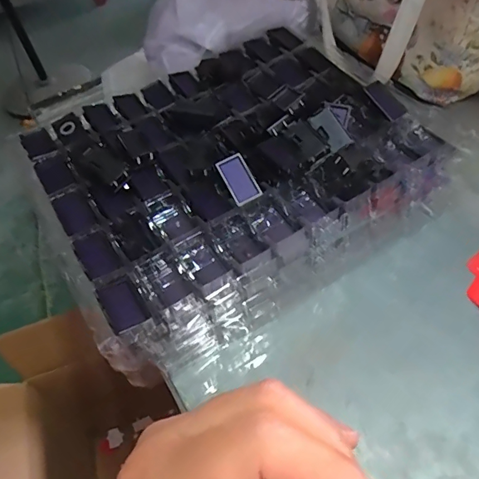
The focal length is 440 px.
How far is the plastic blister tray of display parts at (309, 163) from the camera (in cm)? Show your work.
Edge pixels: (88, 323), (447, 143)
Physical size ≈ 39.1 cm
Size in the image = √((447 − 88)² + (323 − 143)²) = 402 px
Depth = focal length × physical size ÷ size in the image = 440 × 39.1 ÷ 402 = 42.8 cm
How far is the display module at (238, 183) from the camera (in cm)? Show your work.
Edge pixels: (227, 157), (251, 201)
Physical size ≈ 4.3 cm
Size in the image = √((251 − 227)² + (201 − 157)²) = 50 px
Depth = focal length × physical size ÷ size in the image = 440 × 4.3 ÷ 50 = 37.8 cm
